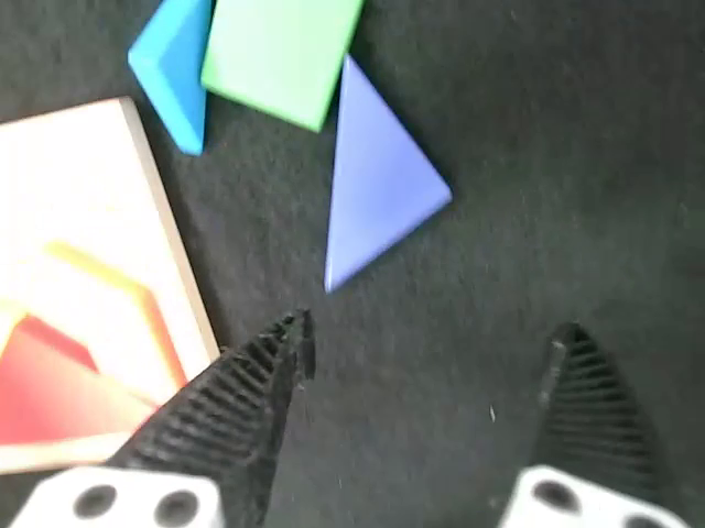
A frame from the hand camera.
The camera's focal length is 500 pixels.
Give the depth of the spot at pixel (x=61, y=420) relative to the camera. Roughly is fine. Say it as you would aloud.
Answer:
nineteen centimetres
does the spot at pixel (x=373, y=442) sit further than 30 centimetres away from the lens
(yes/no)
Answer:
no
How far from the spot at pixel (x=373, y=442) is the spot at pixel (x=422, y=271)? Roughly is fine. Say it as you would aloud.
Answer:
seven centimetres
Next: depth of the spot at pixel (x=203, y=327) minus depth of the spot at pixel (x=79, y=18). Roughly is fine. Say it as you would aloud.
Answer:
three centimetres
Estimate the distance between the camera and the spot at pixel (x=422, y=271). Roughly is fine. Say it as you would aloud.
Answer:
sixteen centimetres
